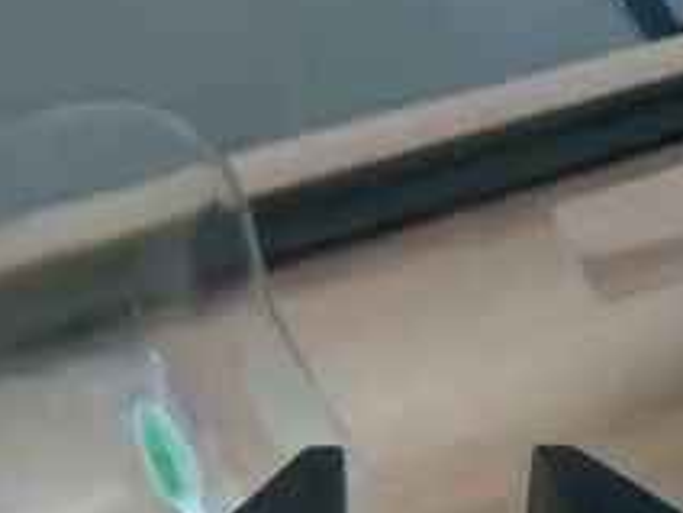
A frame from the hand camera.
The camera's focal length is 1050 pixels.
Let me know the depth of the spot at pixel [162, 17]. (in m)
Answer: Approx. 1.438m
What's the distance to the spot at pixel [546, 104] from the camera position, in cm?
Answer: Approx. 37.9cm
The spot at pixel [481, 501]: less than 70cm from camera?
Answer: Yep
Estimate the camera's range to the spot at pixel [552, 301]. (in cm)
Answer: Approx. 35.7cm
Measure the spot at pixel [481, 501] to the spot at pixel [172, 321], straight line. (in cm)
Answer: Approx. 11.2cm
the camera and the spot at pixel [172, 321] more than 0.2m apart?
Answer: Yep
